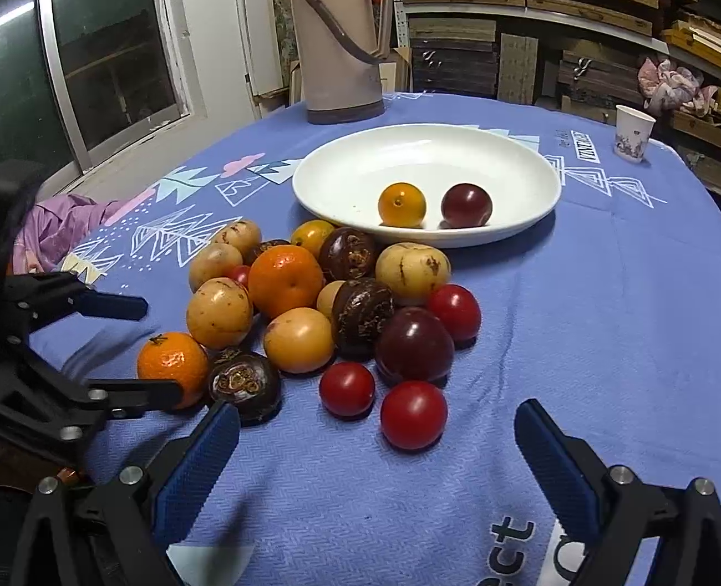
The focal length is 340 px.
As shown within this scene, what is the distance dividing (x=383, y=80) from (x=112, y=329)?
1497 mm

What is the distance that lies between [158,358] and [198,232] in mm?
210

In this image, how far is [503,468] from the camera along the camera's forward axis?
5.16 inches

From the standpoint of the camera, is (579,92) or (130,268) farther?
(579,92)

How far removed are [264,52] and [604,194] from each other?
1726 mm

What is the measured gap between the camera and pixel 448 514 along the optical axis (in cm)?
11.9

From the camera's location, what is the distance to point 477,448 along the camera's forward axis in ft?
0.463

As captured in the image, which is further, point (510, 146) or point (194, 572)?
point (510, 146)

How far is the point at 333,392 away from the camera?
6.16 inches

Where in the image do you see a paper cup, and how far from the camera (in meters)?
[634,133], 0.358 meters

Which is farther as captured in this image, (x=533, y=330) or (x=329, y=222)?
(x=329, y=222)

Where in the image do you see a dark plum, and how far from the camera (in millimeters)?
(466,205), 237 millimeters

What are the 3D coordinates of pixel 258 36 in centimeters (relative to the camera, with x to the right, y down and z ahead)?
(-52.4, -129.0, 129.7)

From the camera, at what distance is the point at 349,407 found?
0.509 ft

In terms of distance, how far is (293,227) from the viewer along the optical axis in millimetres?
309

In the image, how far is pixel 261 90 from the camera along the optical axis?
1477 millimetres

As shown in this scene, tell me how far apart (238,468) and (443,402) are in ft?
0.344

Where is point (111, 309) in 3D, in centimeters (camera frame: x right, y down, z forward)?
(-17.4, 0.9, 19.1)

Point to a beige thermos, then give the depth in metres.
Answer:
[340, 33], 0.455 metres

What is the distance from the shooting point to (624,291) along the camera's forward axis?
19.8 centimetres

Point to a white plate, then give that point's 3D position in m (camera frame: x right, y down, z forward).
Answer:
(359, 166), at (-0.002, -0.145, 0.373)

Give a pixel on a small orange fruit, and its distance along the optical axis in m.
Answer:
(402, 203), 0.244 m

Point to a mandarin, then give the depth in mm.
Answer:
[172, 361], 161 mm
